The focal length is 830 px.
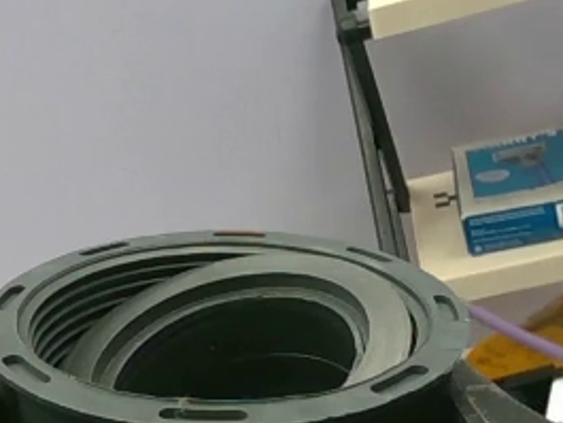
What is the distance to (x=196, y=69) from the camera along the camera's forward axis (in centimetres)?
75.4

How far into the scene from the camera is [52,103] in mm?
711

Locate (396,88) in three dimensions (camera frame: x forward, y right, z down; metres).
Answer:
(0.831, 0.113, -0.121)

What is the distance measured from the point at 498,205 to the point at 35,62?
39.6 centimetres

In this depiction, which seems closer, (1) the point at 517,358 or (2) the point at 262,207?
(1) the point at 517,358

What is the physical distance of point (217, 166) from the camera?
0.78 meters

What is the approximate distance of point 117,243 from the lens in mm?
144

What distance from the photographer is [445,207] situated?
75.5 cm

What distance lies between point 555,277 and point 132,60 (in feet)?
1.30

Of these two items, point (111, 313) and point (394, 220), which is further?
point (394, 220)

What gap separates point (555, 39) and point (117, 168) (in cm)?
47.9

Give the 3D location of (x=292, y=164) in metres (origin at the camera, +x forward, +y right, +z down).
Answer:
(0.808, 0.010, -0.044)

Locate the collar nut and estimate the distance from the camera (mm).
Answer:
(222,366), 140 mm

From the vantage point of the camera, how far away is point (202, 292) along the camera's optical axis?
0.458 ft

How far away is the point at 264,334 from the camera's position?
14.1 cm

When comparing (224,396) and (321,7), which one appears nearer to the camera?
(224,396)

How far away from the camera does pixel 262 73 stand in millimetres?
779
